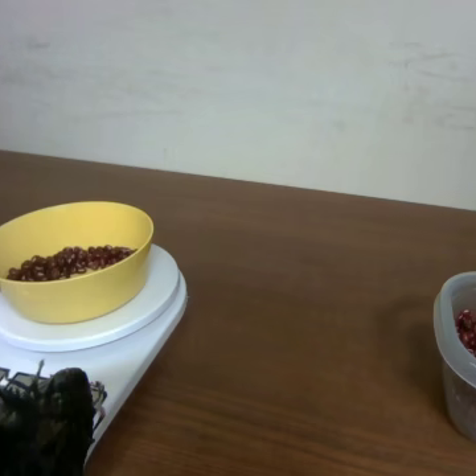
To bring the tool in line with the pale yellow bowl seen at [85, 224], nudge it left.
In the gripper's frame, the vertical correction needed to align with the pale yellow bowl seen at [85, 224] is 72 mm down.
